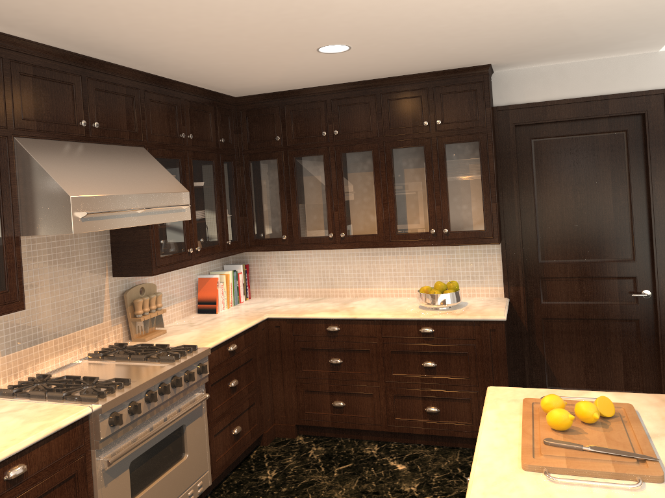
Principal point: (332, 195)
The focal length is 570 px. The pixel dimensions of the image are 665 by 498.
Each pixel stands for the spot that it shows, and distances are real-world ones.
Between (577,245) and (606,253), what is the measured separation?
0.68 feet

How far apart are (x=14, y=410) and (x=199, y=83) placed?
2.30 meters

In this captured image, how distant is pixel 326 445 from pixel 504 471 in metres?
2.55

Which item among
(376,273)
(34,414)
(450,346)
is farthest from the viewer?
(376,273)

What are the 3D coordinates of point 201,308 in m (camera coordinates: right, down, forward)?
(-1.01, 0.87, 4.41)

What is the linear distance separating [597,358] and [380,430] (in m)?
1.66

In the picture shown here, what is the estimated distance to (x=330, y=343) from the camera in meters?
4.09

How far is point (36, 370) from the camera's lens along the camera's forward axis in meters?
3.00

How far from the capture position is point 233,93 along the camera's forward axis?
4444mm

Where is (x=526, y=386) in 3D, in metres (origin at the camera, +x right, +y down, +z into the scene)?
(1.44, 1.41, 4.24)

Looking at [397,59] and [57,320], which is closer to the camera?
[57,320]

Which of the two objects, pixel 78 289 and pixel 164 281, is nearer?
pixel 78 289

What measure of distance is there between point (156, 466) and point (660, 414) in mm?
2340

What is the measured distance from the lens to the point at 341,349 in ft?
13.3

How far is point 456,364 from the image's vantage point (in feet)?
12.5

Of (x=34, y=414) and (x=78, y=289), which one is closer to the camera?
(x=34, y=414)

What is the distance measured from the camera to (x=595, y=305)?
415cm

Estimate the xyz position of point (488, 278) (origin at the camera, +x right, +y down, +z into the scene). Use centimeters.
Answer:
(117, 63, 431)

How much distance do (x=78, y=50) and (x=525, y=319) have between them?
344 centimetres

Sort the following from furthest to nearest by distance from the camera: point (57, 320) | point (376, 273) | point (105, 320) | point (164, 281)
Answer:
point (376, 273), point (164, 281), point (105, 320), point (57, 320)

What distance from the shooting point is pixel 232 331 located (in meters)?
3.75

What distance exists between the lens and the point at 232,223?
4482mm

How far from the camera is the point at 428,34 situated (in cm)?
307
